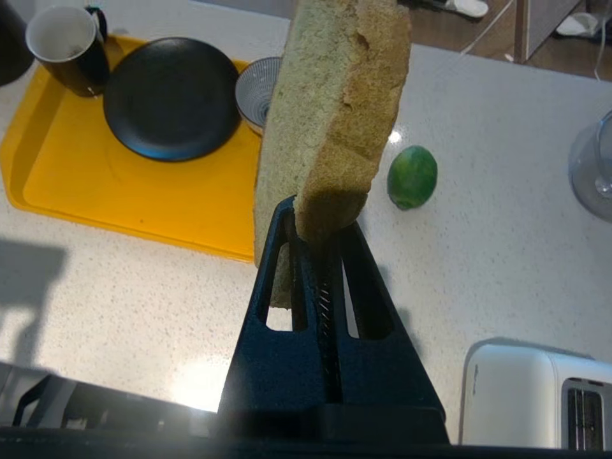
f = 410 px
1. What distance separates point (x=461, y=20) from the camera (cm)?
190.2 centimetres
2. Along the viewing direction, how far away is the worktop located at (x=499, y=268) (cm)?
58.8 centimetres
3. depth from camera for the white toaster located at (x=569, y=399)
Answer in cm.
38.4 centimetres
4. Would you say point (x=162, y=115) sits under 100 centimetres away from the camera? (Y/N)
Y
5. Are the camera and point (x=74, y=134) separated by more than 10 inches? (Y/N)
Y
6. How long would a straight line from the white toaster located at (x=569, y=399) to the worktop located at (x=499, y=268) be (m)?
0.228 metres
